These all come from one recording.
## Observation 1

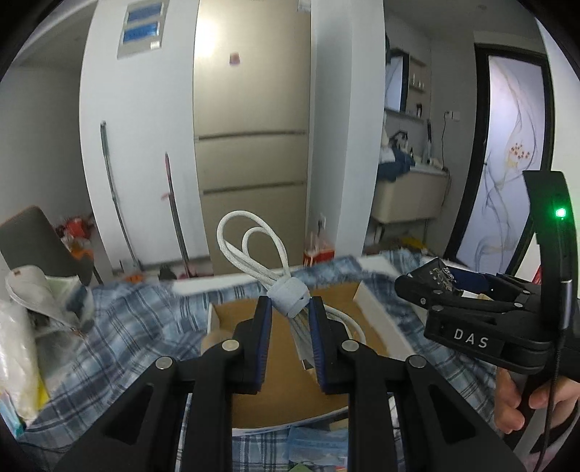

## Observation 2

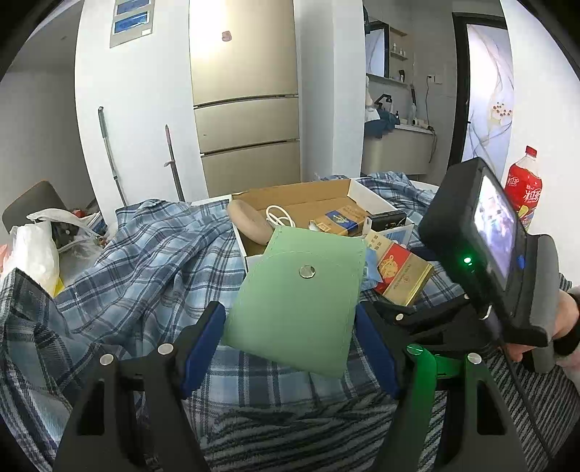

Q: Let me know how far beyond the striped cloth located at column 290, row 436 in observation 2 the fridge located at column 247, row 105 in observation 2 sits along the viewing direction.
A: 80.9 centimeters.
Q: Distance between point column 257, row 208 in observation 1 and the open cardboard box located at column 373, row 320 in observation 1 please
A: 84.5 centimeters.
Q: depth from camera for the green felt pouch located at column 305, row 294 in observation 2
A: 12.7 centimeters.
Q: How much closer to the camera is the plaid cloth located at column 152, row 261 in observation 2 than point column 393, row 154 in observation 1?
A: 95.1 centimeters.
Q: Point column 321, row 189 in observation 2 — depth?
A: 41.3 centimeters.
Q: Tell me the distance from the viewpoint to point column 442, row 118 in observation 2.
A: 143.1 centimeters.
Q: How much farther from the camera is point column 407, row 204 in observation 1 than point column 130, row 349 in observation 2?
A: 126.5 centimeters.
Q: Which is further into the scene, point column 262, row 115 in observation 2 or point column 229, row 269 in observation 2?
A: Point column 262, row 115 in observation 2.
